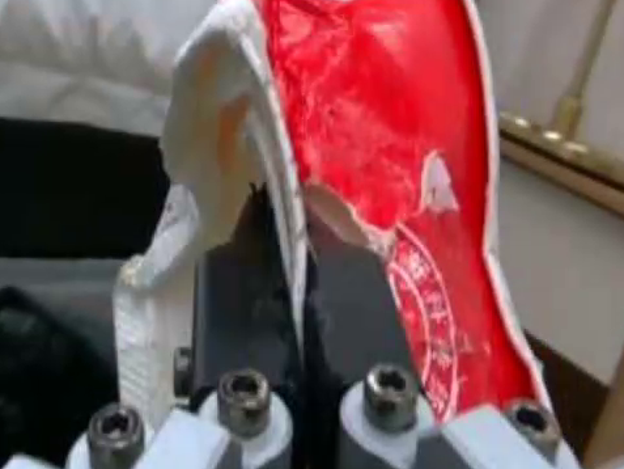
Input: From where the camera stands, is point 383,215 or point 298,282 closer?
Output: Point 298,282.
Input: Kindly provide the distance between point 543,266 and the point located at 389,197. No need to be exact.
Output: 0.76 m.
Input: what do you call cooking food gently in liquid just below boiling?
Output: simmering
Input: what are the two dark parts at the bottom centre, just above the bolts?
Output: They're the gripper's jaws.
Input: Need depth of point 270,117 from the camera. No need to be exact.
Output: 0.12 m.
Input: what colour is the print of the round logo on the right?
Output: The logo print is white.
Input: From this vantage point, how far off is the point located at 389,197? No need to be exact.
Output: 0.15 m.
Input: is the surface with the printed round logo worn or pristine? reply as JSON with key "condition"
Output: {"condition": "worn"}
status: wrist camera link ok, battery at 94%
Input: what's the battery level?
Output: The battery is at 94%.
